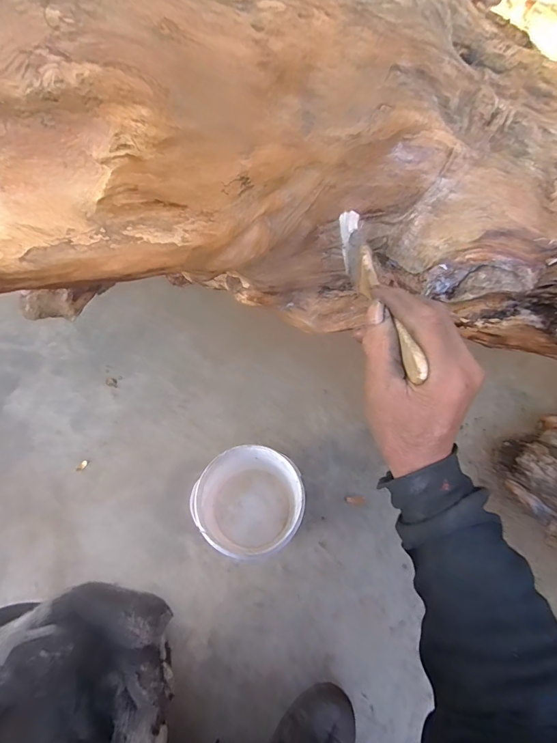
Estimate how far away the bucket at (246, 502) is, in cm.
63.7
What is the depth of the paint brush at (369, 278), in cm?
30.5
